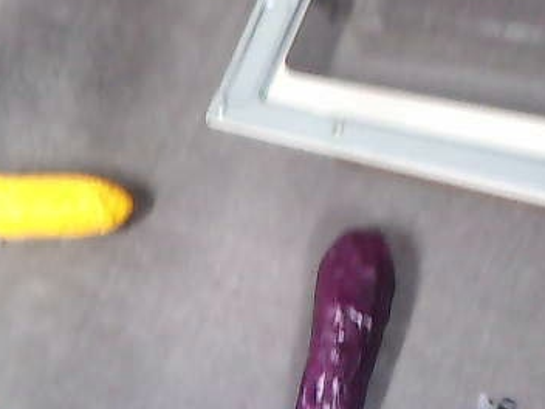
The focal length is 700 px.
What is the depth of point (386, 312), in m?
0.380
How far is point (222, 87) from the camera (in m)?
0.440
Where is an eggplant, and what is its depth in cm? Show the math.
Pixel: (353, 285)
Endpoints: (302, 375), (367, 387)
Apparent span = √((367 − 302)² + (387 − 375)²) = 66 px
True span ≈ 3.5 cm
Depth = focal length × true span / apparent span = 700 × 3.5 / 66 = 37.1 cm
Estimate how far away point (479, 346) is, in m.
0.372
